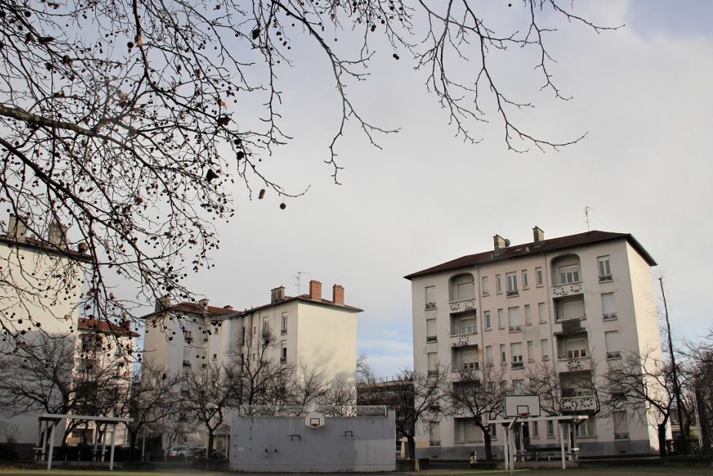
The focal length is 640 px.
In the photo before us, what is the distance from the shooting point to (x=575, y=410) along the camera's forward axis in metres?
49.6

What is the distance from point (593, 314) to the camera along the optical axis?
52.5 m

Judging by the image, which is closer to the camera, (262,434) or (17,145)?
(17,145)

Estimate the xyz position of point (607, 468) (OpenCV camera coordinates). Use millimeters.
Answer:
(13341, 12266, 34175)

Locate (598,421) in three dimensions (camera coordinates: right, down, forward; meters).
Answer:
(18.61, 14.11, 49.36)

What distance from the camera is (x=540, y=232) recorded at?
62672mm

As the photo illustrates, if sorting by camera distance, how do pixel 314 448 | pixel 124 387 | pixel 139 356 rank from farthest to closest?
pixel 124 387 → pixel 314 448 → pixel 139 356

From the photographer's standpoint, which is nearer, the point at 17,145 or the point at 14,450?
the point at 17,145

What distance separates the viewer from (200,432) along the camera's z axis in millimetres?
74851

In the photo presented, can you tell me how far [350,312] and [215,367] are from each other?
57.3 ft

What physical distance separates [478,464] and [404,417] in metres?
12.1

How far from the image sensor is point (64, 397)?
39707 mm

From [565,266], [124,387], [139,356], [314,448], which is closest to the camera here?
[139,356]

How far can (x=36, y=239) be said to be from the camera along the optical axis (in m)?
8.21

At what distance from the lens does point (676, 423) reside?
65.6 m

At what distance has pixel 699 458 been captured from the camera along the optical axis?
108 ft

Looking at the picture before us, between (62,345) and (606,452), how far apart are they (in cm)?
4024

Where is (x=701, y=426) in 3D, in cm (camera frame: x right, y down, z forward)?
(2303, 1259, 4307)

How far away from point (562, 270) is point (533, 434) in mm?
14223

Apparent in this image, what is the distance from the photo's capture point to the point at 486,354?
190 feet

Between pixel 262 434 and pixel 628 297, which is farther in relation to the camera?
pixel 628 297

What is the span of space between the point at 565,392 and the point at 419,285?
60.4 feet

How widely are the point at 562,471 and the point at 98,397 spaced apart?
1199 inches
